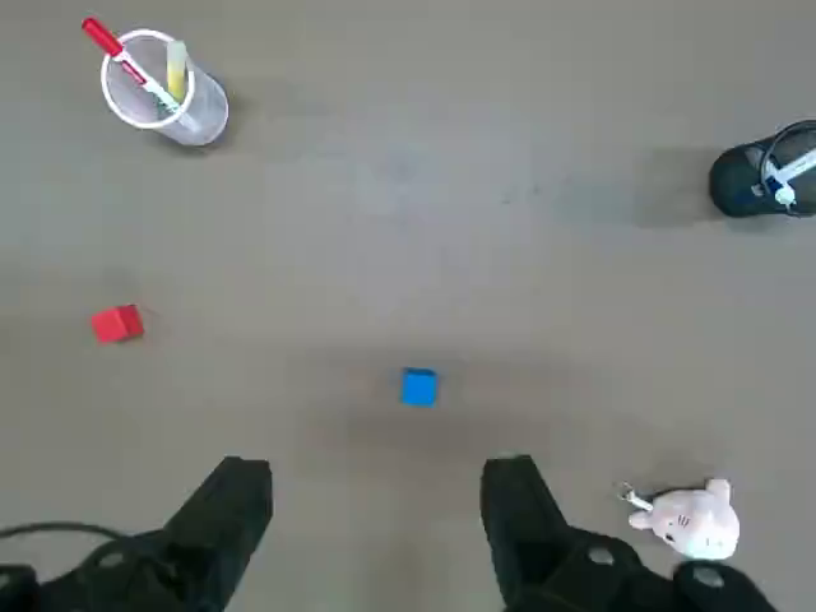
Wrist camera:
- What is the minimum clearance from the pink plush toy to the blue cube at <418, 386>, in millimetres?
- Approx. 263 mm.
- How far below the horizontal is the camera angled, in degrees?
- Approx. 84 degrees.
